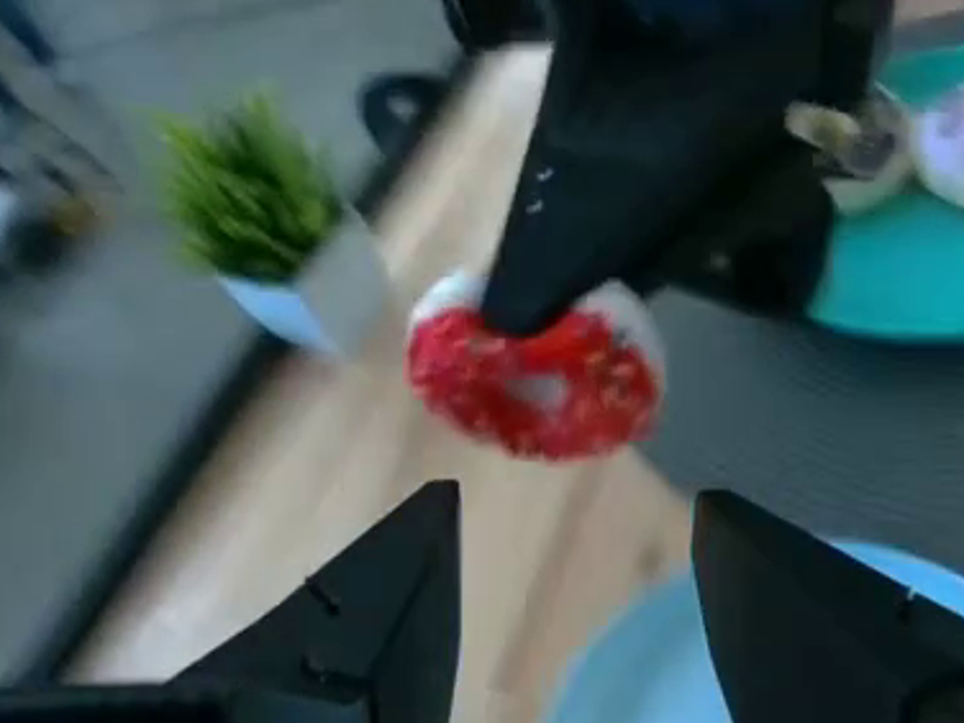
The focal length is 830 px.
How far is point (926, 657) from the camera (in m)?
0.065
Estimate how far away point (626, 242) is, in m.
0.152
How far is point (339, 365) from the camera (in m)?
0.570
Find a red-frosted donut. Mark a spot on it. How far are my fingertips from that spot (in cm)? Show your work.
Where the fingertips would meet: pixel (589, 522), depth ≈ 11.0 cm
Red-frosted donut: pixel (531, 375), depth ≈ 15.0 cm
Ahead = object depth − fingertip depth = 15.0 − 11.0 = 4.0 cm
Right of the fingertips ≈ -0.7 cm
Down from the fingertips ≈ -1.9 cm
Straight-line distance = √(ahead² + right² + down²) = √(4.0² + (-0.7)² + (-1.9)²) = 4.5 cm
